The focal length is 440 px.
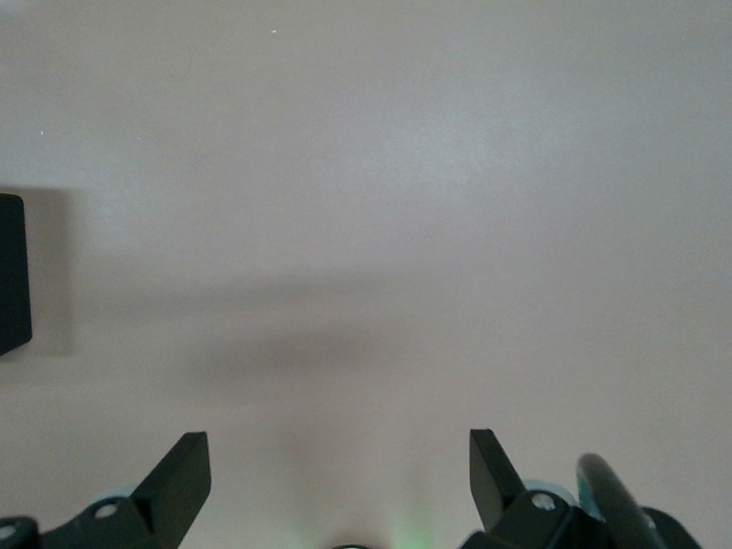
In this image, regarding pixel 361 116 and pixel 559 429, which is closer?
pixel 361 116

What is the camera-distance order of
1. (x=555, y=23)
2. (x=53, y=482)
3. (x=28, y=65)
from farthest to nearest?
1. (x=53, y=482)
2. (x=28, y=65)
3. (x=555, y=23)

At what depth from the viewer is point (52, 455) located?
2.353ft

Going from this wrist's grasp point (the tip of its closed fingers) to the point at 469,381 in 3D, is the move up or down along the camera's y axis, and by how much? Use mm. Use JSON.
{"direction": "down", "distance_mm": 99}

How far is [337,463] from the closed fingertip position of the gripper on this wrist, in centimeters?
58.5

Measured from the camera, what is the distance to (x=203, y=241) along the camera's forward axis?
0.65 meters

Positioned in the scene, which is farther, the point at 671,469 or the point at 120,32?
the point at 671,469

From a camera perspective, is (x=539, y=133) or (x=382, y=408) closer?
(x=539, y=133)

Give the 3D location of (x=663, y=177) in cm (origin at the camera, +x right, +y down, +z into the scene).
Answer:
(40.7, -13.6, 60.5)

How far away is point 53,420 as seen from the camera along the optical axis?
70.6 cm

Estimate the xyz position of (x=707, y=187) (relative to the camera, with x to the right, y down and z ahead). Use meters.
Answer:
(0.467, -0.123, 0.604)

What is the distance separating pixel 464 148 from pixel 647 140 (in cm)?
24.8

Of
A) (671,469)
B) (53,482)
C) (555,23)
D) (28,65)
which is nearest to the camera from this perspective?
(555,23)

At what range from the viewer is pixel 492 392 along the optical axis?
66.7 cm

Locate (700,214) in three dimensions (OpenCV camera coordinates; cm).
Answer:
(46.2, -8.6, 61.0)

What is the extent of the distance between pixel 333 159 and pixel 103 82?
340 millimetres

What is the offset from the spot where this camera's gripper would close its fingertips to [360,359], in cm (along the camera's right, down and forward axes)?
(-0.1, 6.6, 50.4)

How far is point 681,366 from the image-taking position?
0.65 m

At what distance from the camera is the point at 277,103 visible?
0.61 metres

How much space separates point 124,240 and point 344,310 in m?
0.34

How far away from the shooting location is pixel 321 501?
27.96 inches

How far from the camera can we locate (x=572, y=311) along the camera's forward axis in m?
0.64

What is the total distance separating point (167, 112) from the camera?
0.62 m

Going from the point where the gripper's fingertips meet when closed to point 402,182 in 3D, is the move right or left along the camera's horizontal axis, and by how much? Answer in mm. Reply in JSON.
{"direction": "right", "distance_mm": 57}

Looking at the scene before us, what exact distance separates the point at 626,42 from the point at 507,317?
399 millimetres

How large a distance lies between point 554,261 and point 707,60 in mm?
323

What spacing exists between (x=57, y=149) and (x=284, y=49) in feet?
1.18
